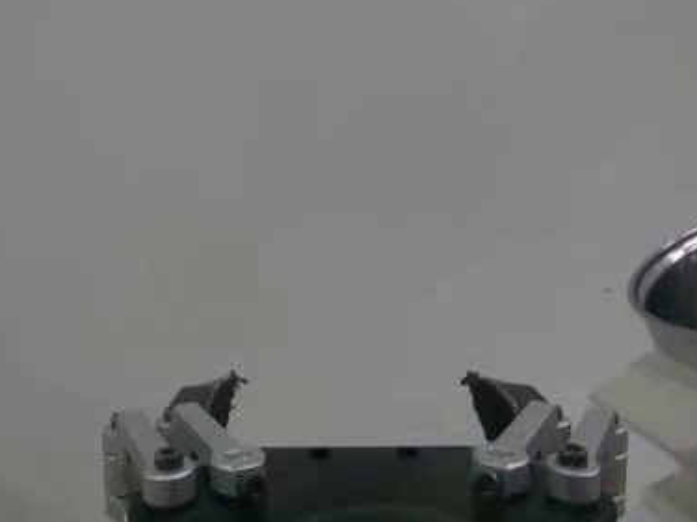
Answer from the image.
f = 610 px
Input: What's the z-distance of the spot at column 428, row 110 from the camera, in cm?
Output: 60.9cm
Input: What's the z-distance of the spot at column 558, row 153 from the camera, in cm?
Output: 62.5cm
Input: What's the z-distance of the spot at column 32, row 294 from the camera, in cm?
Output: 59.7cm
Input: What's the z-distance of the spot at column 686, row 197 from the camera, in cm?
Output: 64.1cm
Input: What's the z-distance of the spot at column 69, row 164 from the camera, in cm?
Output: 58.5cm
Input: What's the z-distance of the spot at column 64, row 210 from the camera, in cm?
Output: 59.0cm
